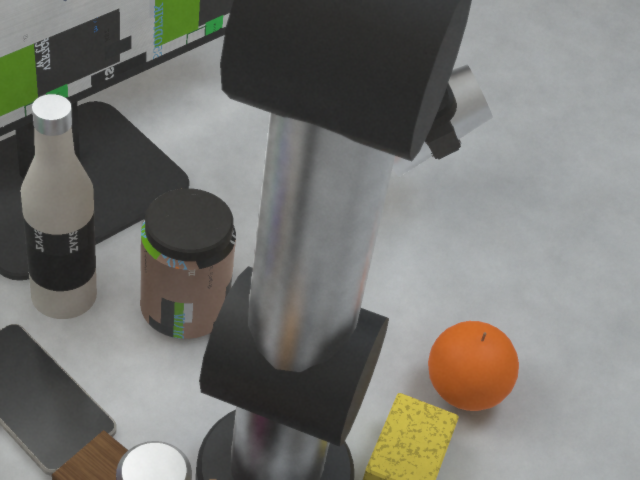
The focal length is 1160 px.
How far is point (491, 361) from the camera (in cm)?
100.2
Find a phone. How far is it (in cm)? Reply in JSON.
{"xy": [44, 403], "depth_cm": 99.3}
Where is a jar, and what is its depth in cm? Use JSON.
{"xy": [186, 262], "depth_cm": 98.8}
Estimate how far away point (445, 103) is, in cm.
96.0
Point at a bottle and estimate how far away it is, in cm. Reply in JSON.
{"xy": [58, 216], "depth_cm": 96.5}
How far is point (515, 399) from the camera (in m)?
1.065
